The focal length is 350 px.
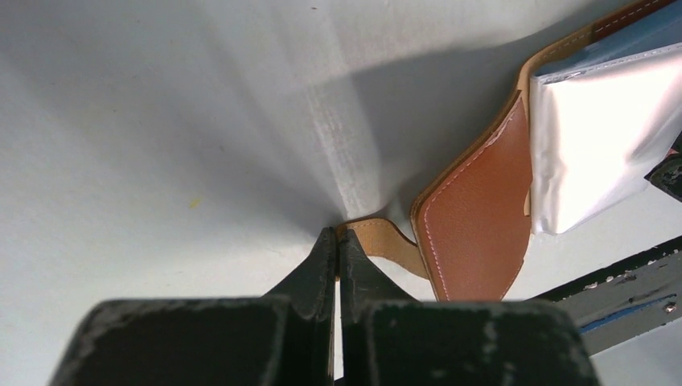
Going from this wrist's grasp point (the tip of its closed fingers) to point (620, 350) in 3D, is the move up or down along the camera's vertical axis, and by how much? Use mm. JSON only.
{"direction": "down", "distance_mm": 134}

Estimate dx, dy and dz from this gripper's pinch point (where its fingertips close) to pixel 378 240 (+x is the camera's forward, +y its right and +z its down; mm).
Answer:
(11, 18, 4)

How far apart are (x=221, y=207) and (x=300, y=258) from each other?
0.146 feet

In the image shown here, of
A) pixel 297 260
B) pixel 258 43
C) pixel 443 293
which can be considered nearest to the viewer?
pixel 258 43

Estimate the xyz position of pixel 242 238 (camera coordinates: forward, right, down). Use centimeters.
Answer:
(14.1, -4.1, 1.8)

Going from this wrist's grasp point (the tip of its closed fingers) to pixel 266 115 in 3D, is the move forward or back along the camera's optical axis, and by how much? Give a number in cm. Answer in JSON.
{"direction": "back", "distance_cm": 3.5}

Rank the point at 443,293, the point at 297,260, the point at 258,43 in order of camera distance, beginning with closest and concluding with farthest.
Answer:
the point at 258,43, the point at 443,293, the point at 297,260

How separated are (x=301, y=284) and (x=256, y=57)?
0.07 m

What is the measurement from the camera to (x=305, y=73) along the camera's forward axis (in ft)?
0.36

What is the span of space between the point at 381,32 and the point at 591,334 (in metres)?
0.32

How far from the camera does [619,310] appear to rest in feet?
0.92

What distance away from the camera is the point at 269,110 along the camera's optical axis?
0.11 metres

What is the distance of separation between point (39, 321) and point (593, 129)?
0.772 feet

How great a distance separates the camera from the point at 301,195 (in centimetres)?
13.7

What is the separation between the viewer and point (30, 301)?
0.13 m

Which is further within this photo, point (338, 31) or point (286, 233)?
point (286, 233)

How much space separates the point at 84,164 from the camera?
10.8 centimetres

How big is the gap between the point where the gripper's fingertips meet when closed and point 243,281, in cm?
4.8

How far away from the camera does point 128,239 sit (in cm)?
12.7

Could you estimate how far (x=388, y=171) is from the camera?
0.463ft

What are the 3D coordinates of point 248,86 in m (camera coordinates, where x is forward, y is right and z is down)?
(0.108, -0.029, -0.034)

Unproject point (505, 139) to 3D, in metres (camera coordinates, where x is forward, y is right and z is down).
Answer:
(0.121, 0.057, -0.019)

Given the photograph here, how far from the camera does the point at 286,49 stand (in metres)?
0.10

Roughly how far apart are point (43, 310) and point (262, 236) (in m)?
0.09

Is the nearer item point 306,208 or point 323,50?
point 323,50

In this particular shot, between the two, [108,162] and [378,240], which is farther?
[378,240]

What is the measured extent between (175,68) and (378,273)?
0.08m
